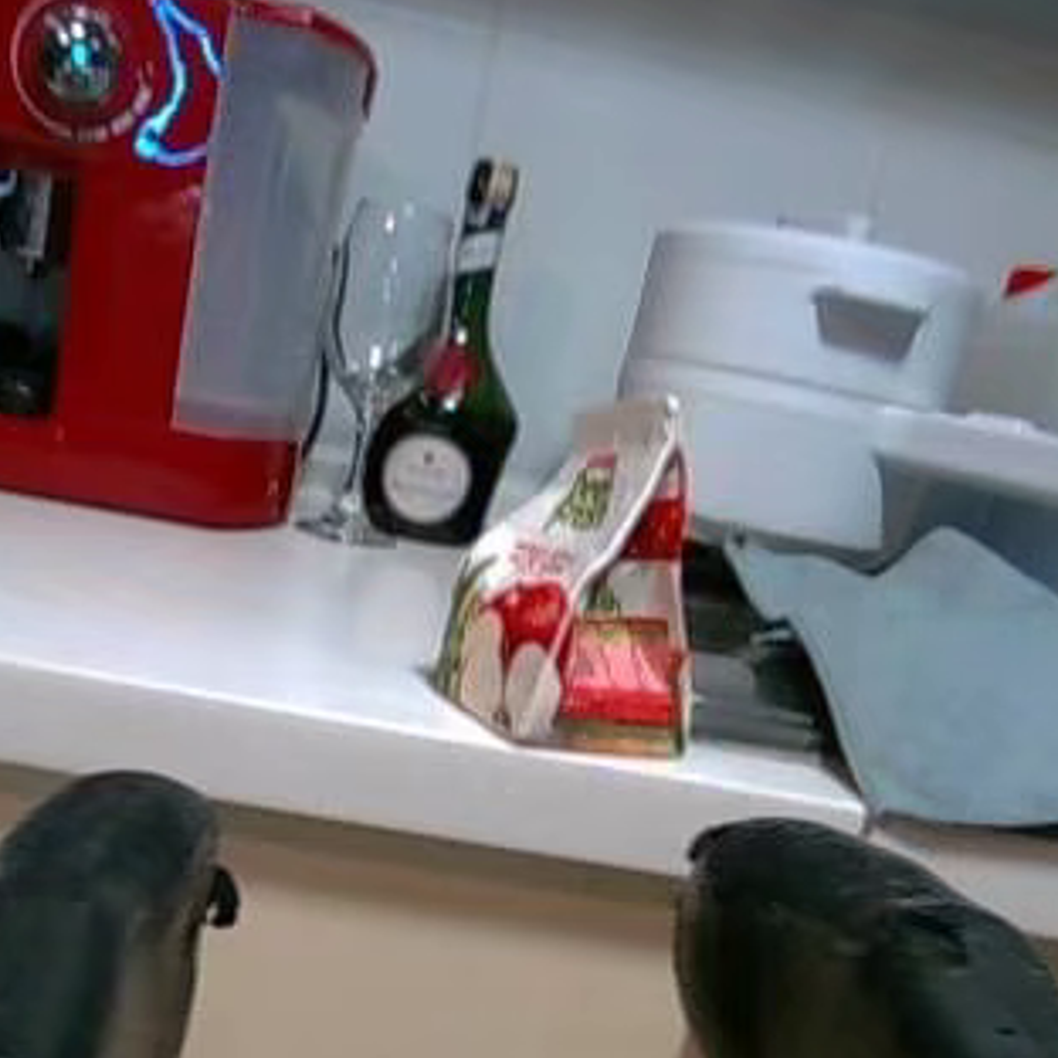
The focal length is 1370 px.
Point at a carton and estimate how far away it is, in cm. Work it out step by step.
Position in the image: (574, 588)
Opposite edges: (459, 578), (679, 578)
Size in pixels = 679 - 459 = 220 px
True size ~ 7.6 cm
Depth = focal length * true size / size in pixels = 1370 * 7.6 / 220 = 47.3 cm
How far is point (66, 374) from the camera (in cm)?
75.1
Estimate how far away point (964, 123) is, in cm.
92.9
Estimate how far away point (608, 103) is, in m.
0.92
